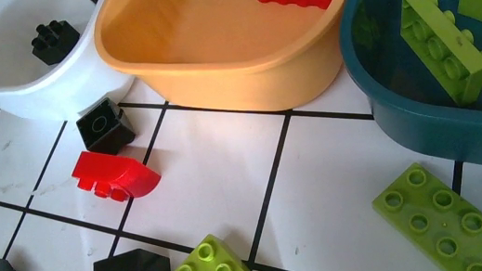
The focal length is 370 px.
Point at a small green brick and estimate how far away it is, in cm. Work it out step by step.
Position in the image: (473, 250)
Edge pixels: (428, 256), (469, 204)
Size in the image = sqrt((469 - 428)**2 + (256 - 204)**2) = 66 px
Actual size ~ 3.2 cm
Depth = focal length * actual size / size in the image = 370 * 3.2 / 66 = 17.9 cm
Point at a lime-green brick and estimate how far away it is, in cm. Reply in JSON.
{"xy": [446, 49], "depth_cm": 19.1}
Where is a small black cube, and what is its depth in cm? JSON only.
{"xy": [136, 270], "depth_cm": 19.8}
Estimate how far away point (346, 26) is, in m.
0.17
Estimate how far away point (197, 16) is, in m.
0.30
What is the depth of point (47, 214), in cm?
28.2
